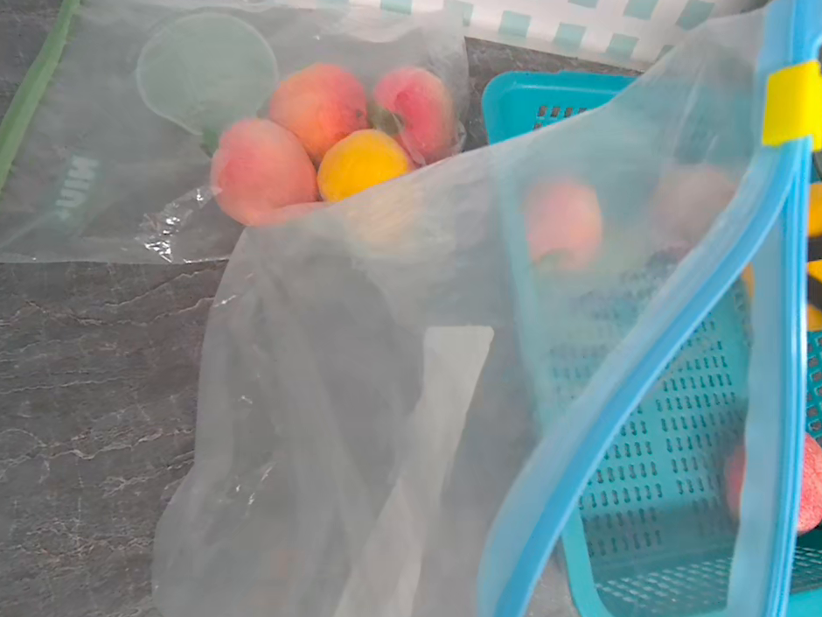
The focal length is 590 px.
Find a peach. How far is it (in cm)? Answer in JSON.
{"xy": [317, 101], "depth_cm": 41.9}
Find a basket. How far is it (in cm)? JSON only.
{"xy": [650, 532], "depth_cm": 42.5}
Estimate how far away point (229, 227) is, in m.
0.427
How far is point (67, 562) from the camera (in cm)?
33.1
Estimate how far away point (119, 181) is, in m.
0.416
